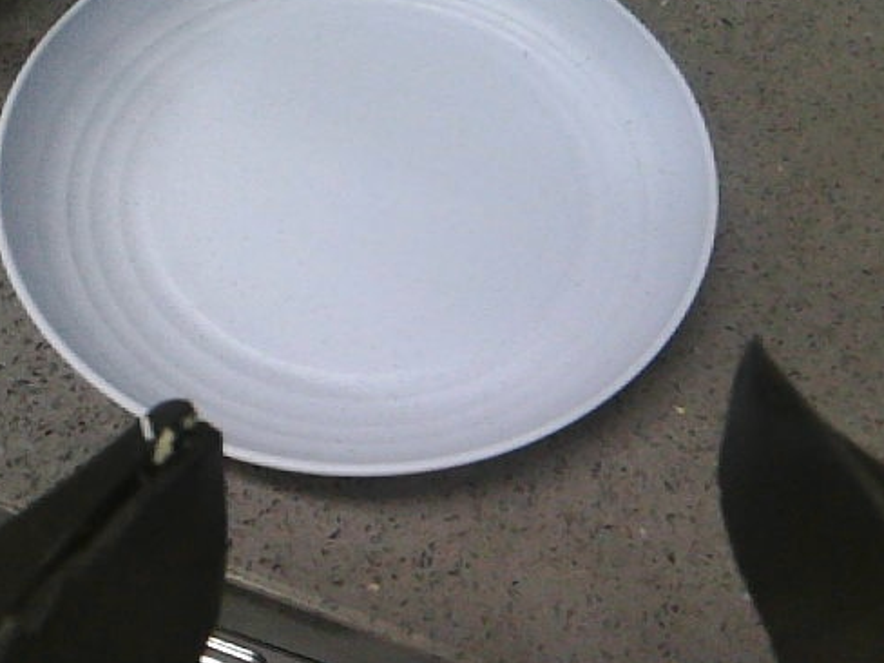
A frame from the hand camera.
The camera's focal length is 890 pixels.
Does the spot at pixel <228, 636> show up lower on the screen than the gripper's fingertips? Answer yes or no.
Yes.
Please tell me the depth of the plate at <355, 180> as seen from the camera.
Somewhere near 313 mm.
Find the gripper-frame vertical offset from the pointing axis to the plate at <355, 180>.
Go 28 mm down.
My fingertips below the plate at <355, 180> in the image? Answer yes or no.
Yes.
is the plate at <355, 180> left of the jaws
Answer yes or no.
Yes.
